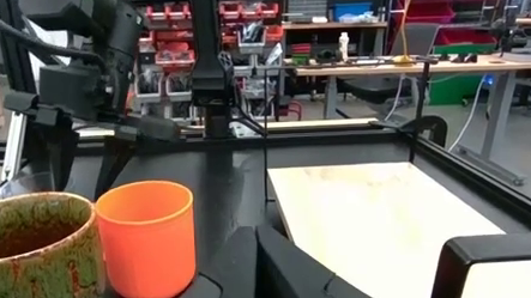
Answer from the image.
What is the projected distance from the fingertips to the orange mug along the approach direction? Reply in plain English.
Something like 0.183 m.
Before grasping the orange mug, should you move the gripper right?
Nope
